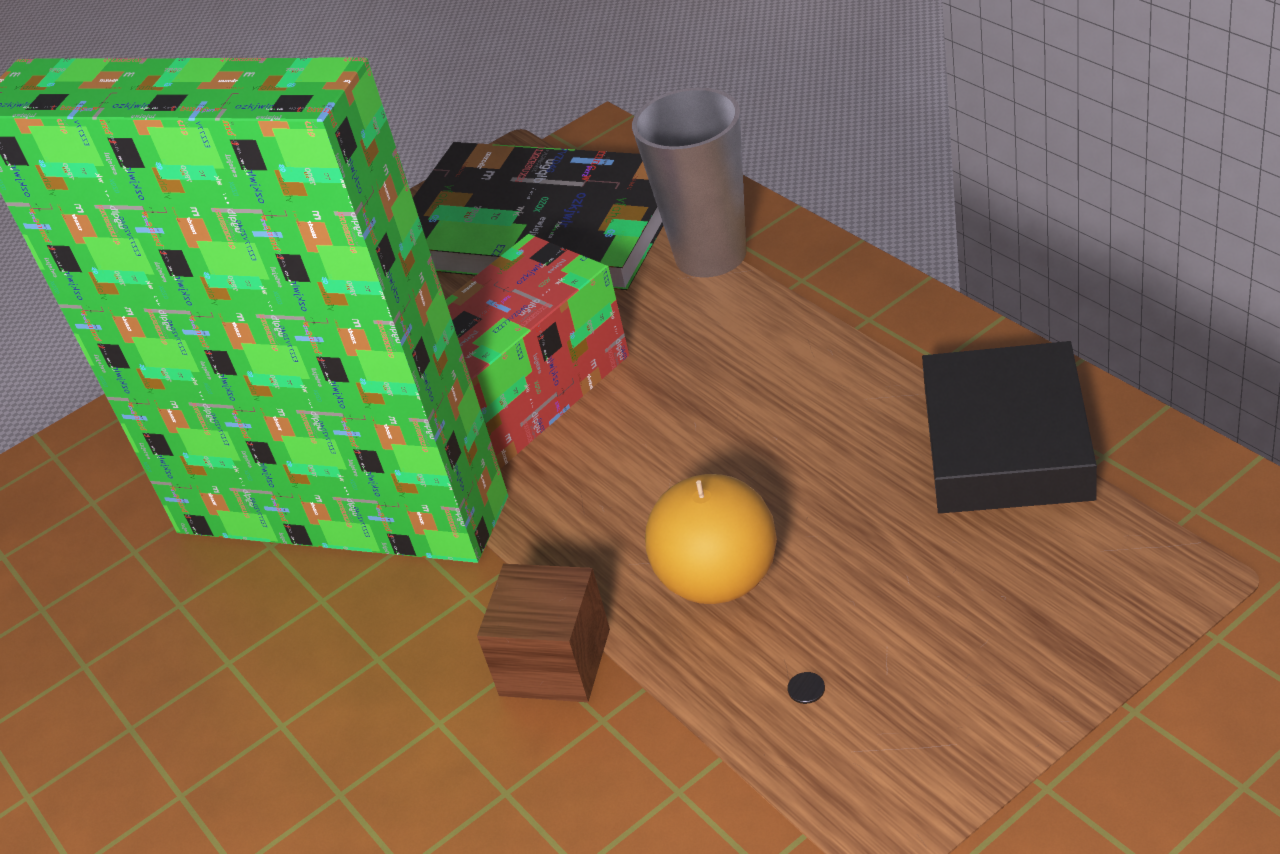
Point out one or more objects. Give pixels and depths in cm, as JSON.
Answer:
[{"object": "cup", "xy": [696, 176], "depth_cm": 102.6}, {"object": "box", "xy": [1008, 428], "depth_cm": 90.3}]

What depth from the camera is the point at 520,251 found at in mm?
1022

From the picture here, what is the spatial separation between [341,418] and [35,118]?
0.209 metres

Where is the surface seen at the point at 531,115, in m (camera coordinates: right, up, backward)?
(-0.189, 0.542, -2.962)

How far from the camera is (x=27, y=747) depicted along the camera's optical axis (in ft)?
2.946

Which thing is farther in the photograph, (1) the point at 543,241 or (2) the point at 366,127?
(1) the point at 543,241

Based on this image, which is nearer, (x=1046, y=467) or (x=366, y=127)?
(x=366, y=127)

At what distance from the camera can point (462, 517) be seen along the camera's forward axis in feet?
2.994

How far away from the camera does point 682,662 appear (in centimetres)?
86.1

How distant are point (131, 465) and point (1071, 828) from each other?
23.90 inches

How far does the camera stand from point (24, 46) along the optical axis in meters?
3.502

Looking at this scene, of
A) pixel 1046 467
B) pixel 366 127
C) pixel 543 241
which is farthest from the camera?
pixel 543 241

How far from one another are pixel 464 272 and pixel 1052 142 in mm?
584

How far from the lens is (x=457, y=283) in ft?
3.707

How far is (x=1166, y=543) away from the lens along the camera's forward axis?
0.862m

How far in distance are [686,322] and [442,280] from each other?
0.181 meters

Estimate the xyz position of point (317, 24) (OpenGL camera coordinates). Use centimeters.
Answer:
(-63.4, 79.1, -334.8)

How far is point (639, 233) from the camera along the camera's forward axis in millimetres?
1103
